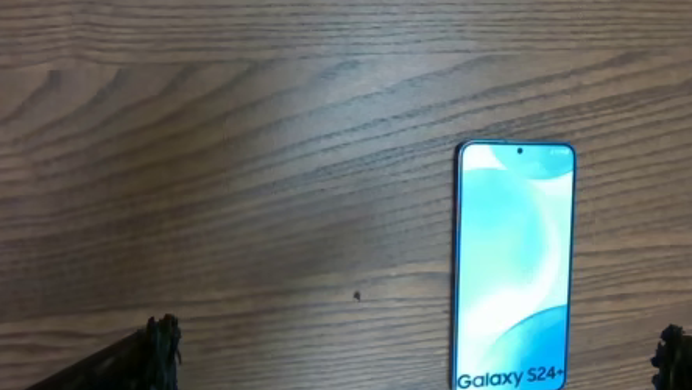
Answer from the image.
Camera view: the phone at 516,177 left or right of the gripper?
right
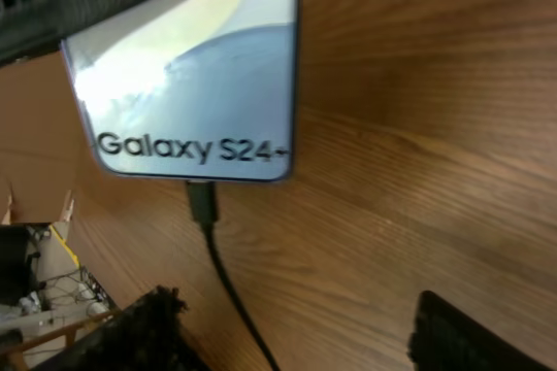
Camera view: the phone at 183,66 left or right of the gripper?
left
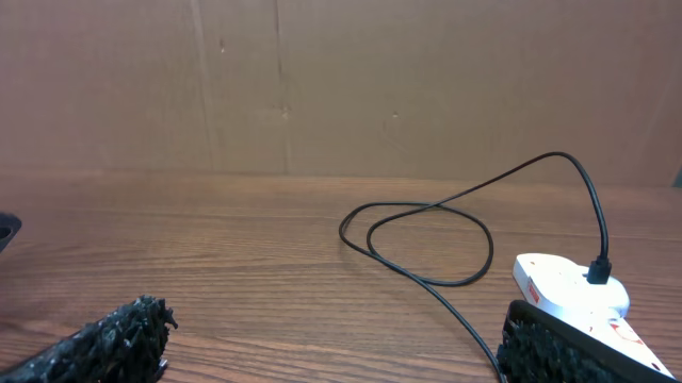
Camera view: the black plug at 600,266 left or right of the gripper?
right
